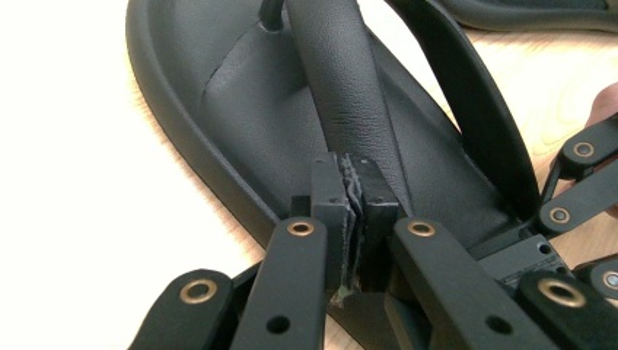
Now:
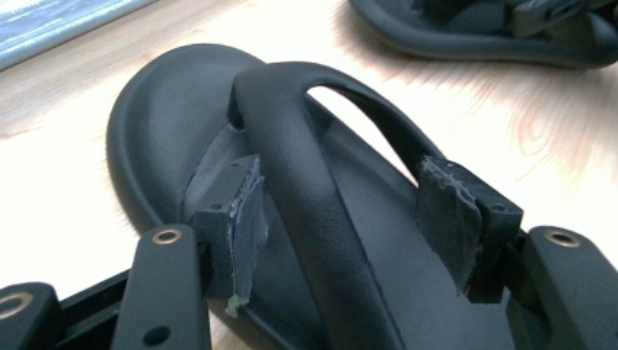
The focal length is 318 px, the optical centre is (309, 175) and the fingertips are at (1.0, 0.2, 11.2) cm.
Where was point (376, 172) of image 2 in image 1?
[413, 102]
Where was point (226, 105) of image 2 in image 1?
[259, 4]
